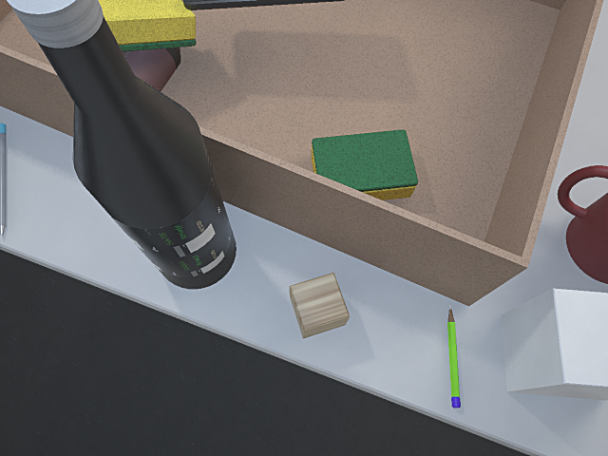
The camera sees the point at column 171, row 229 at a depth of 31 cm.
The sponge at pixel column 368, row 162 lies at roughly 46 cm from the camera.
Depth-wise, of the block at pixel column 318, row 305 and the pen at pixel column 3, row 179, the nearer is the block.
The sponge at pixel column 368, row 162 and the point at column 251, row 213 sit about 12 cm from each other.
A straight line from the block at pixel column 318, row 305 to the pen at pixel column 3, row 179 would be 34 cm long.
Between the point at column 331, row 30 and the point at column 13, row 224, the more distant from the lens is the point at column 331, row 30.
Of the point at column 339, row 133 and the point at column 91, row 142, the shallower in depth is the point at column 91, row 142.
